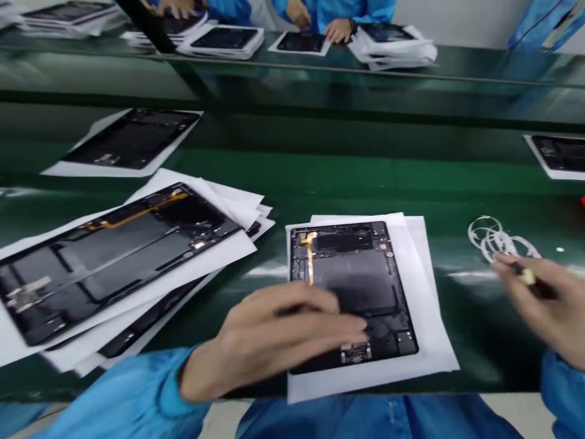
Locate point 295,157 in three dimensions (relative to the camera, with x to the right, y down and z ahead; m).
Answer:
(0.013, -0.202, 0.500)

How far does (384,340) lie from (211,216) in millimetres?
336

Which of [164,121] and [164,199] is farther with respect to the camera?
[164,121]

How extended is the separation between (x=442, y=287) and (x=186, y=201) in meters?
0.473

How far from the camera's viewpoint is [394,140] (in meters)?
0.822

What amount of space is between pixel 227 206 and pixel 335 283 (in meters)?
0.229

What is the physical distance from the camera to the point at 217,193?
37.9cm

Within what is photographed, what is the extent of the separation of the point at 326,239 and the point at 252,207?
13.4cm

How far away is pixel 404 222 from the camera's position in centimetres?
27.8

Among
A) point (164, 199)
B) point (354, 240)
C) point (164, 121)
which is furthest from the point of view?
point (164, 121)

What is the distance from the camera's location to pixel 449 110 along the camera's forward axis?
2.499ft

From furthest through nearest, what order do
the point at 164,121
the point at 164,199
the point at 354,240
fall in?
the point at 164,121, the point at 164,199, the point at 354,240

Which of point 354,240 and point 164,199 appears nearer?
point 354,240

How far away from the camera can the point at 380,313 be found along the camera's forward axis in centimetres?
23.3

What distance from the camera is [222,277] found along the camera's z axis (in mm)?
369

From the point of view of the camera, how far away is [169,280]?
32.5 cm

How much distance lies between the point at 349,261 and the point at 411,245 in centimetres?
10.4

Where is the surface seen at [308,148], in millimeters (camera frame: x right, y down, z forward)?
(87, -467, 984)

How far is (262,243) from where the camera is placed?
0.382m

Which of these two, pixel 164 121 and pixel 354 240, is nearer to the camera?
pixel 354 240

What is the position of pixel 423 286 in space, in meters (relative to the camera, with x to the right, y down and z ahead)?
(0.180, 0.130, 0.226)

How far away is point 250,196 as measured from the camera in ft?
1.189

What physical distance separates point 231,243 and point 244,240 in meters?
0.017
